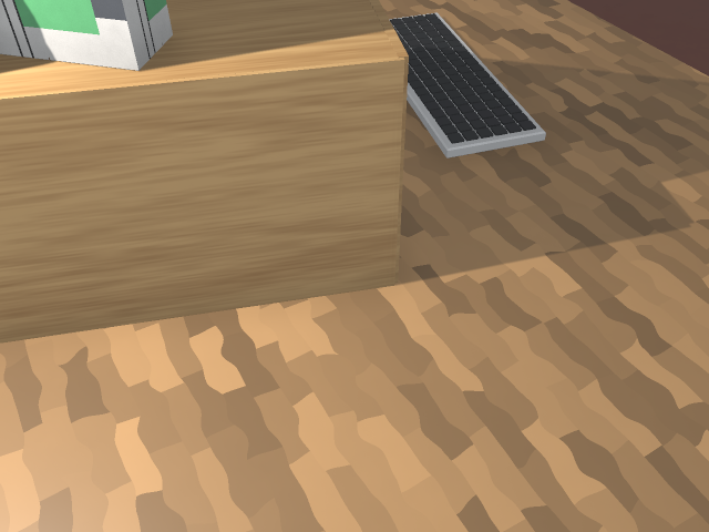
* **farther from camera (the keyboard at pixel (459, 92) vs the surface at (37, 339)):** the keyboard at pixel (459, 92)
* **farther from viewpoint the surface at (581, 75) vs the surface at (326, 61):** the surface at (581, 75)
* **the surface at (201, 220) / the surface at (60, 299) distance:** 148 mm
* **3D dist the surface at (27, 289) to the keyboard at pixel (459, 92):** 577 mm
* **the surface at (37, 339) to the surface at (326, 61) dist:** 363 mm
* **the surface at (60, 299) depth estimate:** 614 mm
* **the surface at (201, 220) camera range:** 585 mm
